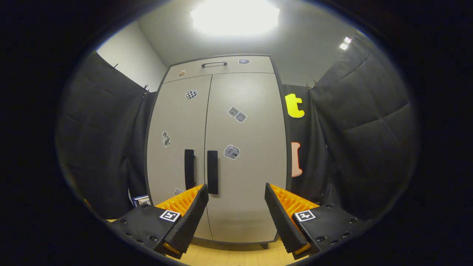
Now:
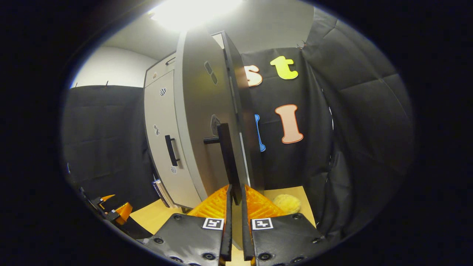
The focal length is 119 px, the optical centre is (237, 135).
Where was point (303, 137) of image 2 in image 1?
[302, 173]
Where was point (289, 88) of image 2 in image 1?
[295, 126]
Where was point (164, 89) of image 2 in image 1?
[193, 92]
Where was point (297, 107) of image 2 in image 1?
[300, 145]
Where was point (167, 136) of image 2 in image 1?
[188, 151]
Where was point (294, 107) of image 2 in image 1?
[298, 144]
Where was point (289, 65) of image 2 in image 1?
[298, 104]
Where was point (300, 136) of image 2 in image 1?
[300, 171]
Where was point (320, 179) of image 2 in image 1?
hidden
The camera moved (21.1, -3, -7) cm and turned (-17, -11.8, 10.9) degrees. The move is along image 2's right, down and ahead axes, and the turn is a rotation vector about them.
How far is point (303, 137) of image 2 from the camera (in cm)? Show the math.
Match in image 1: (302, 173)
Lens distortion: too large to triangulate
Depth: about 84.2 cm
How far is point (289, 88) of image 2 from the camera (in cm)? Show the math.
Match in image 1: (295, 126)
Lens distortion: too large to triangulate
Depth: about 82.9 cm
